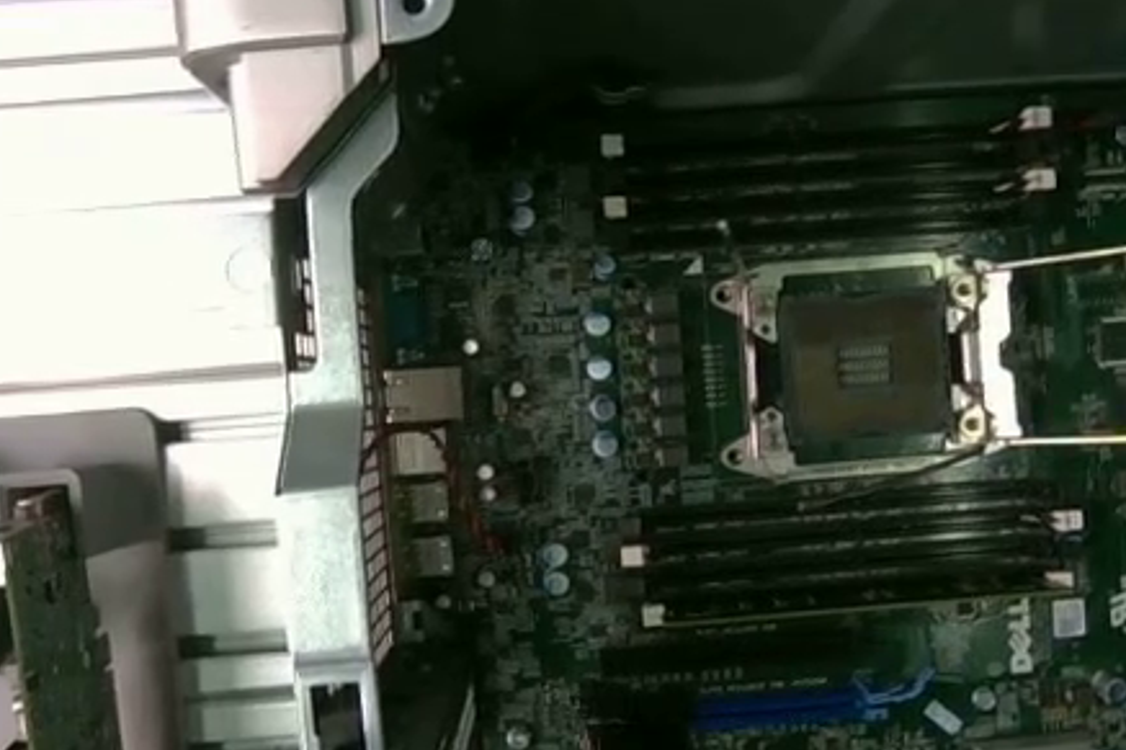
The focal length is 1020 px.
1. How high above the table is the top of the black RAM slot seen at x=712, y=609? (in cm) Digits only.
3.8
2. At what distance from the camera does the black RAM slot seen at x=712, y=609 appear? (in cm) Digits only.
34.8
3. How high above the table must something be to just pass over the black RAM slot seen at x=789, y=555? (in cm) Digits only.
2.4
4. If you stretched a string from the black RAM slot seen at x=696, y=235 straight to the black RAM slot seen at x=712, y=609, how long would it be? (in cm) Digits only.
12.8
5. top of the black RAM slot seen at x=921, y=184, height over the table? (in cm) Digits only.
2.5
